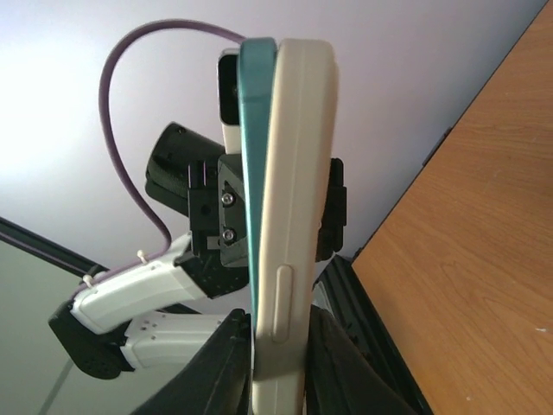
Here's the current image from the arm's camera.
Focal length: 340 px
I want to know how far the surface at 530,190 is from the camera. The surface at 530,190 sits about 375 millimetres away.
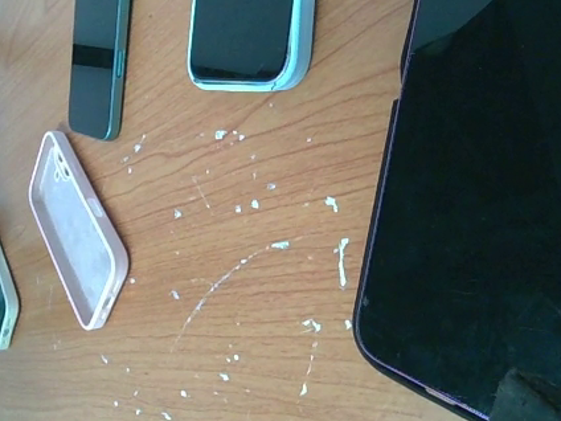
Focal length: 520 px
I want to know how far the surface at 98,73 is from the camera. The surface at 98,73 sits about 337 millimetres away.
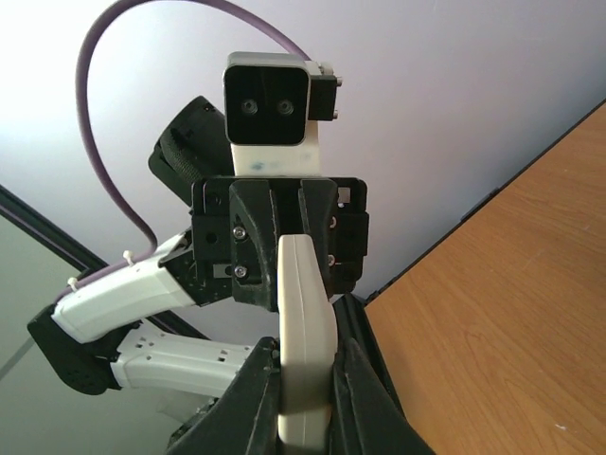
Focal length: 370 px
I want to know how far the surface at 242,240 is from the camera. The surface at 242,240 sits about 190 millimetres away.
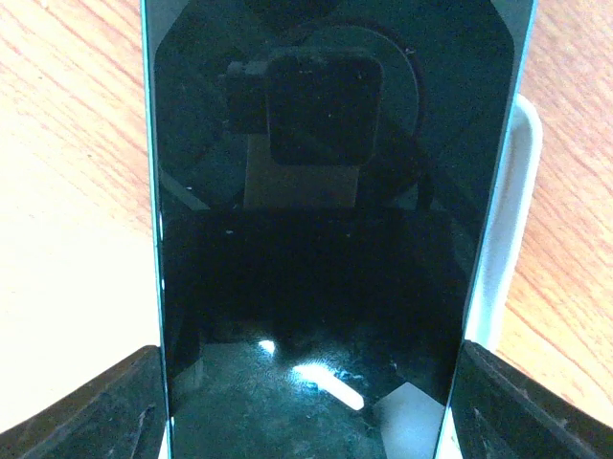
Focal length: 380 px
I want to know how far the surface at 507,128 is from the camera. The surface at 507,128 sits about 74 millimetres away.
